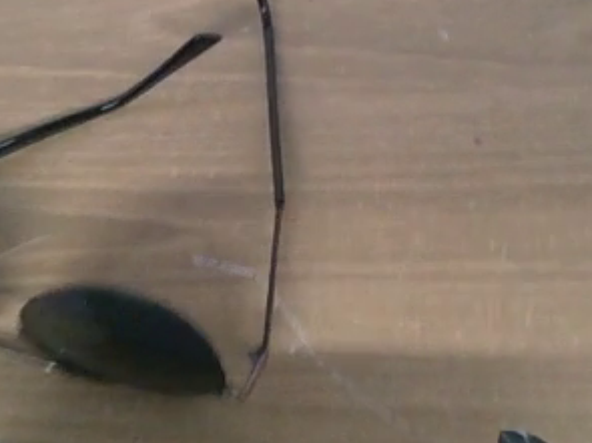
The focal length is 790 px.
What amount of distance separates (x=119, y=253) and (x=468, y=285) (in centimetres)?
10.5

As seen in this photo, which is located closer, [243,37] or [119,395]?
[119,395]

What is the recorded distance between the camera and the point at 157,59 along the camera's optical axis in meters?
0.253

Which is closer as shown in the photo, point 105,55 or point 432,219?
point 432,219

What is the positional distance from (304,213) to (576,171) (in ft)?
0.263

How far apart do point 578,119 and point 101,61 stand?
0.150 meters

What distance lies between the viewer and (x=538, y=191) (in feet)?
0.763

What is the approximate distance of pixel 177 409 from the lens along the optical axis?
0.747 feet

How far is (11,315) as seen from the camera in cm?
23.8

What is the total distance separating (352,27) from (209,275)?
0.296ft

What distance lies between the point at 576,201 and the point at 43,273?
0.529 feet

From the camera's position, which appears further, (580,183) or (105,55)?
(105,55)

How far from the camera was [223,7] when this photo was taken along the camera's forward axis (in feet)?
0.835

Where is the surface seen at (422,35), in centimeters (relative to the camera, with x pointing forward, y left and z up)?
(24.6, -3.9, 5.8)

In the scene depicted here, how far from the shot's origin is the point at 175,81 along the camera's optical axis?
250mm

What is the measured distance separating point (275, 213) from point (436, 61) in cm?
6.8

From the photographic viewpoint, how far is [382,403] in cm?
22.3

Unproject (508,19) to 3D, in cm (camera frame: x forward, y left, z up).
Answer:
(24.5, -6.5, 6.3)

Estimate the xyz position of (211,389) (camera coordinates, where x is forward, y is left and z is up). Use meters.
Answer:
(0.210, 0.023, -0.045)

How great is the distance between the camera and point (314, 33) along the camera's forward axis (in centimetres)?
25.0

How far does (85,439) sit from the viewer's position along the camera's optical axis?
0.749ft
